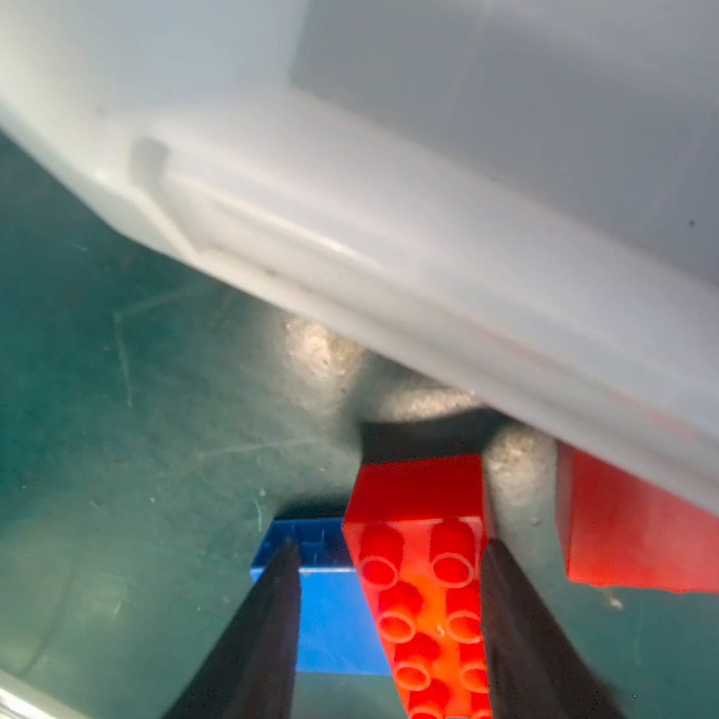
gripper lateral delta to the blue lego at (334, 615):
Left by 1.0 centimeters.
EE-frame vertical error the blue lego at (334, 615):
Down by 2.3 centimeters.
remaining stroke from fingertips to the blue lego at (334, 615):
0.7 centimeters.
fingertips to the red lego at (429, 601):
Right by 1.2 centimeters, down by 0.9 centimeters, forward by 0.1 centimeters.
